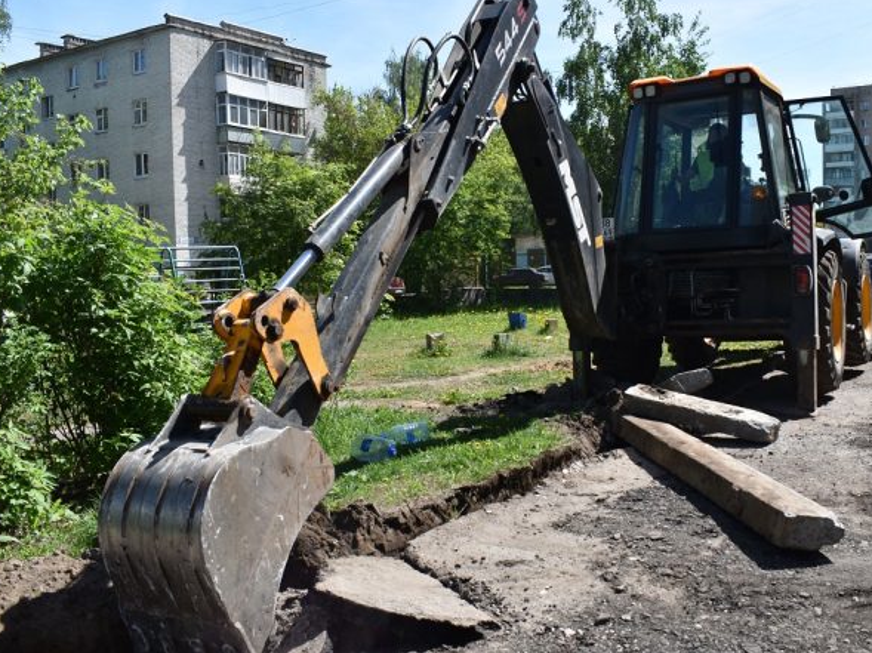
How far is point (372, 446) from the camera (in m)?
7.229
